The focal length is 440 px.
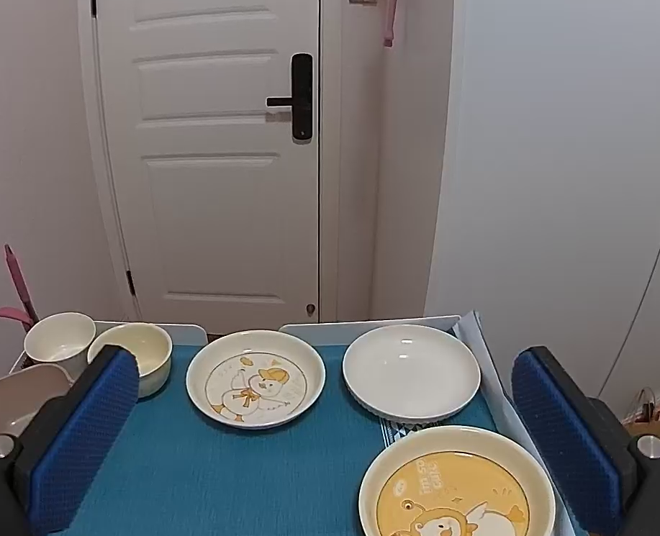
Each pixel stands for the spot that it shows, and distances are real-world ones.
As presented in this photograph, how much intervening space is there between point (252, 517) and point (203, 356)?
0.765 ft

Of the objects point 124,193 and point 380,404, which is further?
point 124,193

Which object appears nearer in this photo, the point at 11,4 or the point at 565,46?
the point at 565,46

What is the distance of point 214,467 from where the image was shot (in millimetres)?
471

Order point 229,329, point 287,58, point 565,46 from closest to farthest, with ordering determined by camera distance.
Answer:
1. point 565,46
2. point 287,58
3. point 229,329

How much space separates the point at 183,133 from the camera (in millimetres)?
1328

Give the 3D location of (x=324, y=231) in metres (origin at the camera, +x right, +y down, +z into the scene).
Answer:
(-0.018, -0.128, 1.535)

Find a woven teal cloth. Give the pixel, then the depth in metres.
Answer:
[215,510], 0.422 metres

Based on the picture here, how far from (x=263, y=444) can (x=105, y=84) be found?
1.265 metres

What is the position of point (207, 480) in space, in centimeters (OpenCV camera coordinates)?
(-13.9, 24.9, 45.4)

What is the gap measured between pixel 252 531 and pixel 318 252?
1225 millimetres

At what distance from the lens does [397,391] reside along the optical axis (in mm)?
549

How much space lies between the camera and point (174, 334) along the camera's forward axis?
0.631 meters

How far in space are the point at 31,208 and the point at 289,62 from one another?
0.886 meters

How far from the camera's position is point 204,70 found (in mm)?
1218

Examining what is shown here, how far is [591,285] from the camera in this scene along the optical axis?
84.0 centimetres

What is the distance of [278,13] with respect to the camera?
1130 millimetres

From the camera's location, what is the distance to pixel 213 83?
124.1 centimetres
